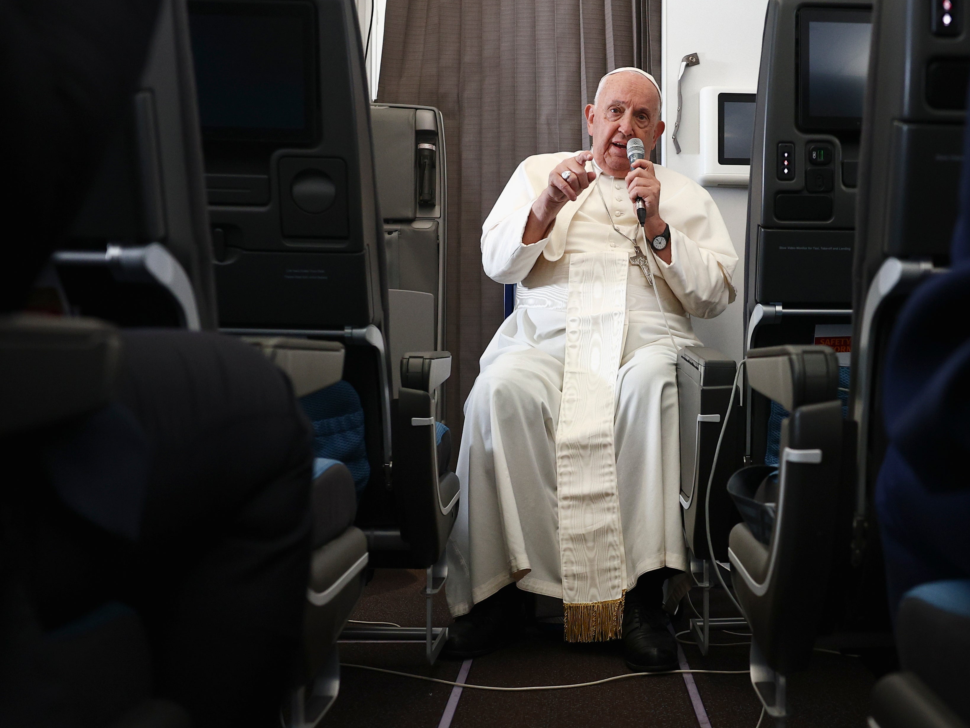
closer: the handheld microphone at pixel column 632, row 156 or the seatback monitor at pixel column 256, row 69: The seatback monitor
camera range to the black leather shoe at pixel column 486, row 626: 1.74 m
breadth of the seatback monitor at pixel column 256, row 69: 0.20 m
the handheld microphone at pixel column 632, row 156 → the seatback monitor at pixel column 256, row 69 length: 0.75 m
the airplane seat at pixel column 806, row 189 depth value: 1.65 m
